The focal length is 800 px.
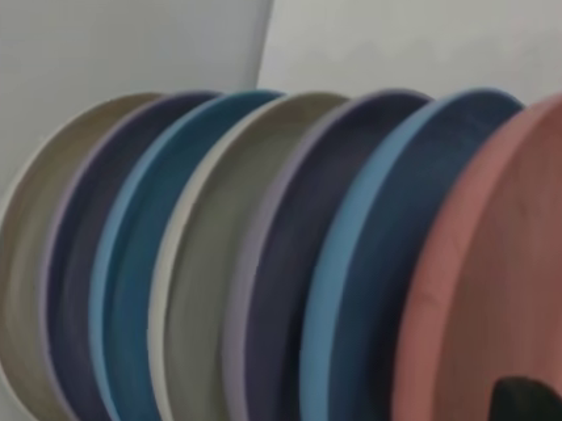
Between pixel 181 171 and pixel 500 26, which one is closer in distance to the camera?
pixel 181 171

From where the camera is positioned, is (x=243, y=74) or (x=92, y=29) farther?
(x=243, y=74)

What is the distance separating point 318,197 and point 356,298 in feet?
0.159

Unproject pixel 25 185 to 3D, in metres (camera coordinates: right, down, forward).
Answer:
(-0.130, -0.013, 0.409)

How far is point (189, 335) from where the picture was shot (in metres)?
0.311

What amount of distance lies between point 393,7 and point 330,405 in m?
0.344

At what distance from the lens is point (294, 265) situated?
11.50 inches

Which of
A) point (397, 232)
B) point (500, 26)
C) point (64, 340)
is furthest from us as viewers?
point (500, 26)

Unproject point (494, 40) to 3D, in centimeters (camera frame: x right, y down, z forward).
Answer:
(12.8, -10.2, 49.5)

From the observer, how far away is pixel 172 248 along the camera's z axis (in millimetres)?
308

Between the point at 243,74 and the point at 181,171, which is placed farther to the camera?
the point at 243,74

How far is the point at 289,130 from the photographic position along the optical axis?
0.347 m

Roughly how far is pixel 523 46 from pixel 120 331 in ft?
0.971

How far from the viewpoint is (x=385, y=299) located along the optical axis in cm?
27.9

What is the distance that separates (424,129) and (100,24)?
0.931ft

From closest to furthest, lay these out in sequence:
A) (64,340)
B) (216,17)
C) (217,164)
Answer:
(217,164)
(64,340)
(216,17)

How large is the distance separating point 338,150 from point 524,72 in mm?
212

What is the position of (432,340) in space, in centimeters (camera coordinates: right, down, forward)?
(4.8, 4.1, 25.2)

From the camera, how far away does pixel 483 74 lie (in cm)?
49.2

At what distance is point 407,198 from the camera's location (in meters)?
0.287

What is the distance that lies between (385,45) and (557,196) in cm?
22.8

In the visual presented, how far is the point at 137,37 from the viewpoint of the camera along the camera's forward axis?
53.0 cm

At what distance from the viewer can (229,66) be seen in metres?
0.585
